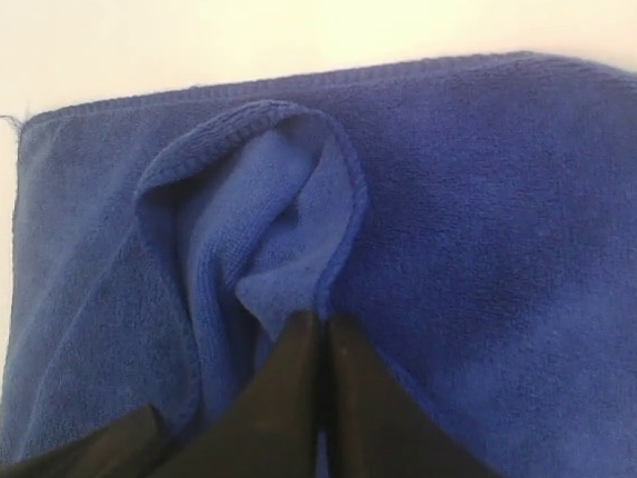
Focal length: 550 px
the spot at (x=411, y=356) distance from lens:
169 millimetres
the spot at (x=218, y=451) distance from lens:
69 millimetres
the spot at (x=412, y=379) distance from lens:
167 millimetres
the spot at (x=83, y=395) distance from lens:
229 millimetres
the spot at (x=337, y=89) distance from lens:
187 millimetres
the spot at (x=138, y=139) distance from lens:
233 millimetres
